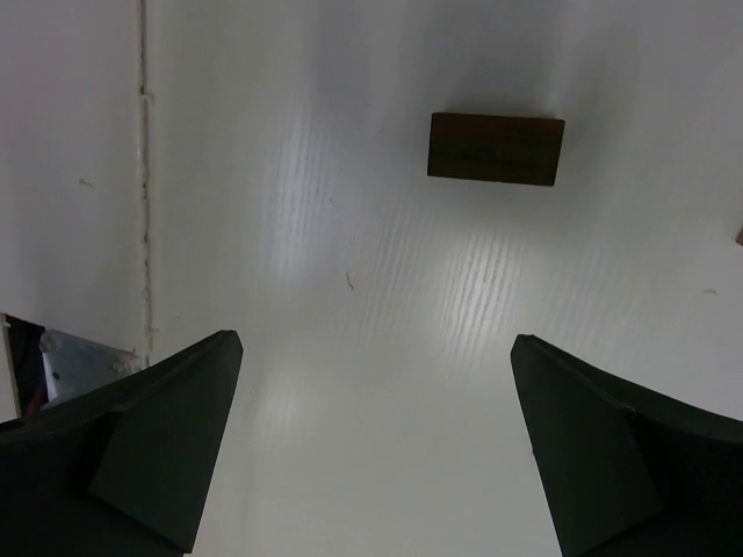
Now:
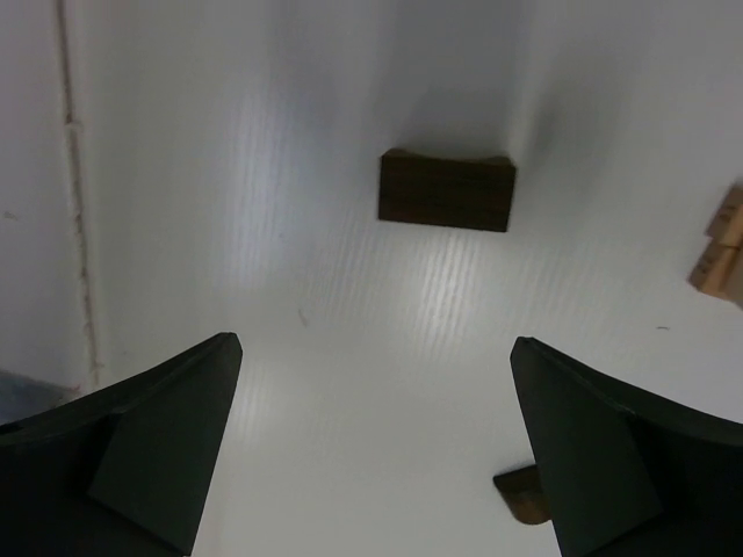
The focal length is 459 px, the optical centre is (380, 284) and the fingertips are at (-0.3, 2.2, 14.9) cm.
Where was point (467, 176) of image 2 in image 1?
[514, 130]
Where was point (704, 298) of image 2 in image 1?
out of view
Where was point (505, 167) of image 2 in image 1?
[552, 121]
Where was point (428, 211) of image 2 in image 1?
[477, 165]
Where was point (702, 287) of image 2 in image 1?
out of view
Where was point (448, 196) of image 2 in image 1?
[496, 150]
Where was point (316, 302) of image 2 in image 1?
[362, 265]
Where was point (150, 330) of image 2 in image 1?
[203, 295]
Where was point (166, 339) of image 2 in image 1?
[216, 304]
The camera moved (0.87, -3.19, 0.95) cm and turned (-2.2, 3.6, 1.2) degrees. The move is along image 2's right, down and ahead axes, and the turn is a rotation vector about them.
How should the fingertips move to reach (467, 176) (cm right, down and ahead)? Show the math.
In image 1: (514, 130)
Lens distortion: small
Corrected for the turn = (514, 130) rotated by (2.2, -3.6, -1.2) degrees = (481, 110)
Disparity in y = 110 - 176 = -66 px
Pixels from centre = 110 - 284 = -174 px
Depth = (focal length × move down - pixels from centre × move ahead) / disparity = (459 × (-3.19) - (-174) × 0.95) / (-66) = (-1464.21 - (-165.3)) / (-66) = -1298.91 / (-66) = 19.7 cm
Right of the camera = (x - centre x) × depth / focal length = (467 - 380) × 19.7 / 459 = 3.7 cm
Down from the camera = (y - centre y) × depth / focal length = (176 - 284) × 19.7 / 459 = -4.6 cm
Offset = (right, down, depth) - fingertips = (3.7, -4.6, 19.7) - (-0.3, 2.2, 14.9) = (4.0, -6.8, 4.8) cm
Between the fingers? no
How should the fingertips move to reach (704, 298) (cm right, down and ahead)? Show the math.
In image 1: out of view, so can't triangulate
Estimated depth ≈ 22.8 cm
Right of the camera ≈ 16.4 cm
Down from the camera ≈ 0.7 cm
Offset = (right, down, depth) - fingertips = (16.4, 0.7, 22.8) - (-0.3, 2.2, 14.9) = (16.7, -1.5, 7.9) cm
Between the fingers? no
